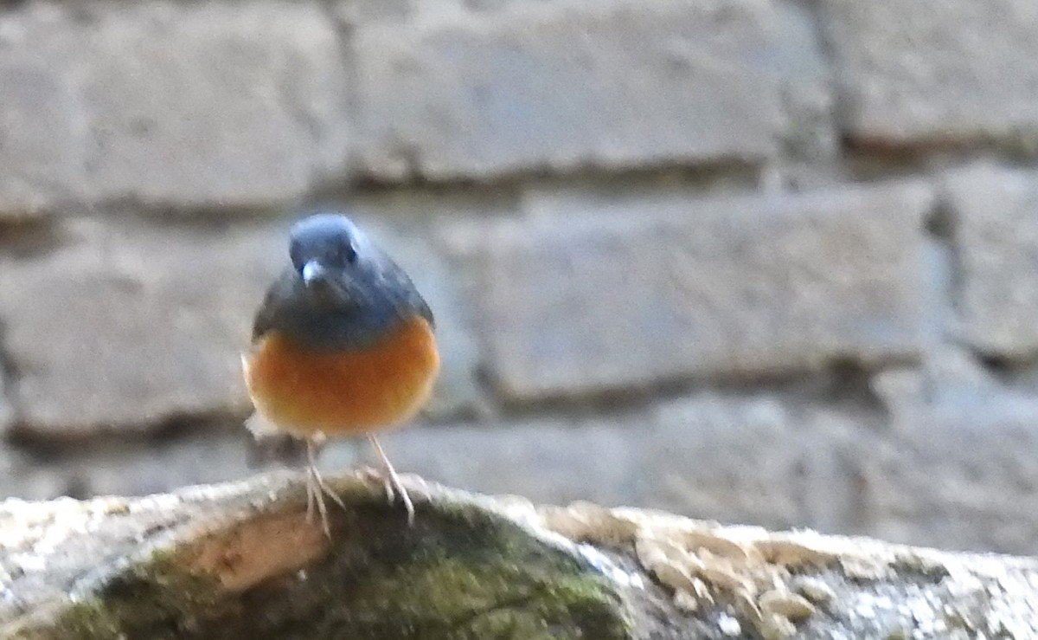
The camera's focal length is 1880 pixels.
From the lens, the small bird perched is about 0.618 meters away.
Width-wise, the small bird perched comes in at 0.064 meters.
